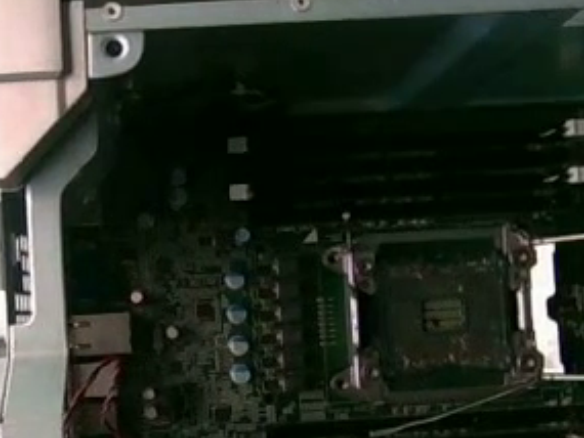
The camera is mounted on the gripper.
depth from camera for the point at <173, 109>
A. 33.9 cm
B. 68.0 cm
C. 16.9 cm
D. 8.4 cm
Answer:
A
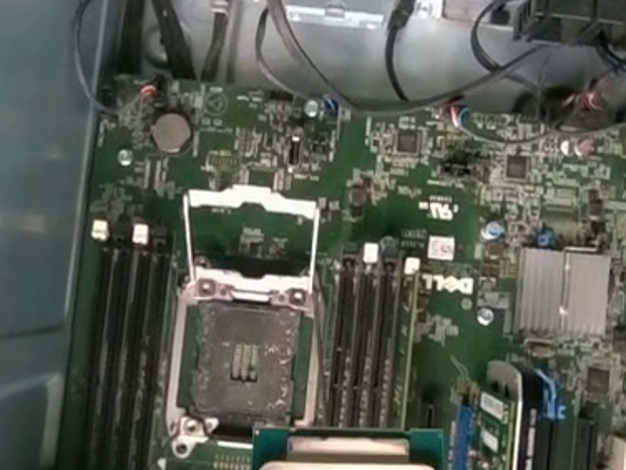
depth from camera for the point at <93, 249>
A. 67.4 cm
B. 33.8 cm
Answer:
B
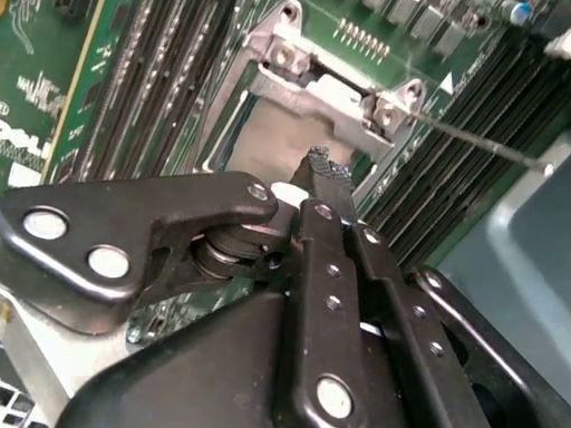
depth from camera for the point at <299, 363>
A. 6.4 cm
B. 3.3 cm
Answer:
A
